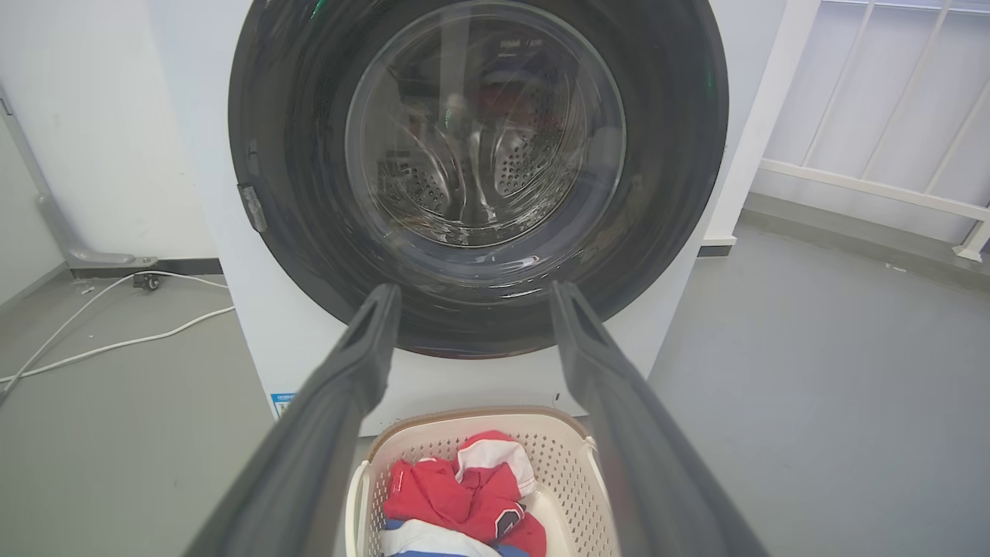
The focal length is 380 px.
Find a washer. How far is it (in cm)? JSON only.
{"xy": [459, 149], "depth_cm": 43.9}
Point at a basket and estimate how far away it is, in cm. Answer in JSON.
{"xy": [568, 500], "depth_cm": 53.4}
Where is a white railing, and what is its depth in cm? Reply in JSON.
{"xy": [854, 182], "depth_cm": 145.3}
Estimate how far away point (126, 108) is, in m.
0.81
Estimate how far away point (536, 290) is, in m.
0.47
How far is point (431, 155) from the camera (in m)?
0.44
